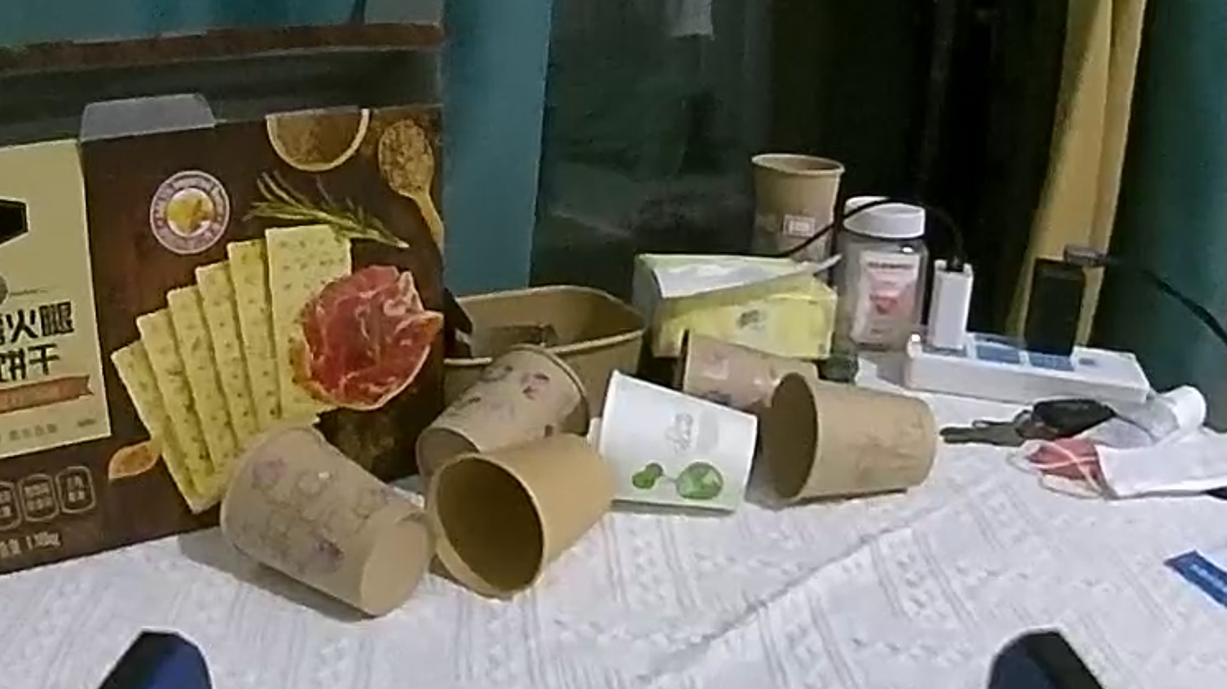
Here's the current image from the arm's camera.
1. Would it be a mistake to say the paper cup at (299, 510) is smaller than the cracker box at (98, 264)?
no
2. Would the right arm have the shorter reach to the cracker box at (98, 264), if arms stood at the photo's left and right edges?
no
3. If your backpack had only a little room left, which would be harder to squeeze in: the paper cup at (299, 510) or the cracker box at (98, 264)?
the cracker box
